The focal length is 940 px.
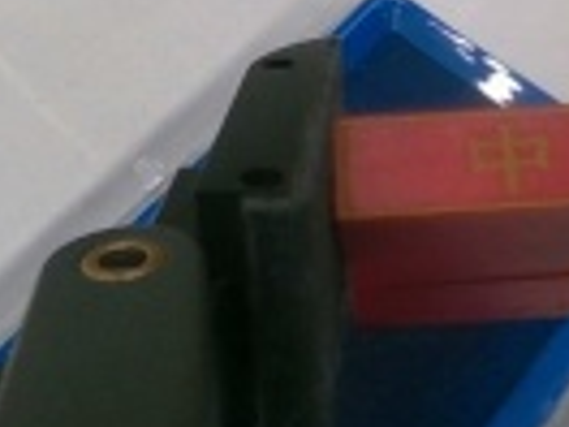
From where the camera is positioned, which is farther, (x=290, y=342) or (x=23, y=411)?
(x=290, y=342)

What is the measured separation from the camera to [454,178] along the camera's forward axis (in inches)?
3.75

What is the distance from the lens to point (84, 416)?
0.208 feet

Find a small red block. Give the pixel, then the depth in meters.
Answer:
[506, 170], 0.095 meters

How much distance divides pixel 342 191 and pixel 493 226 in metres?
0.016

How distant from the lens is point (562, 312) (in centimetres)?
12.0

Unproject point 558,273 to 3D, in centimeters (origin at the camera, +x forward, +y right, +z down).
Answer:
(10.8, 3.3, 0.7)

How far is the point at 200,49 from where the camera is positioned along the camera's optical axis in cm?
21.7

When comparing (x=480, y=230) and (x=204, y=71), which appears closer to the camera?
(x=480, y=230)

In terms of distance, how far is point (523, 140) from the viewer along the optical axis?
96 mm

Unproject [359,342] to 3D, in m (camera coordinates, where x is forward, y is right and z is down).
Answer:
(0.170, 0.014, 0.024)

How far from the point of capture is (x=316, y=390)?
0.088 meters

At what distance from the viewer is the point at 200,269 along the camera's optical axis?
7.8 cm

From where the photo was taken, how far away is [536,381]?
0.542 feet

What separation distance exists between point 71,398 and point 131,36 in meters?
0.162

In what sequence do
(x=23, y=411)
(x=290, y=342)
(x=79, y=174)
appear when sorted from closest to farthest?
1. (x=23, y=411)
2. (x=290, y=342)
3. (x=79, y=174)

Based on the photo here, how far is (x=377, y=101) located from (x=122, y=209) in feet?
0.186

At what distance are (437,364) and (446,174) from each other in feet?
0.262
